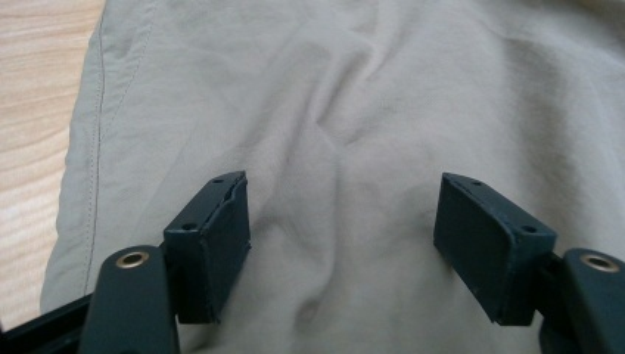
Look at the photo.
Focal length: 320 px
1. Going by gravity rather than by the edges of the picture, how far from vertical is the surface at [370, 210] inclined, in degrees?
80
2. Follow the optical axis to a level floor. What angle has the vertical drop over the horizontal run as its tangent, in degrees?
61
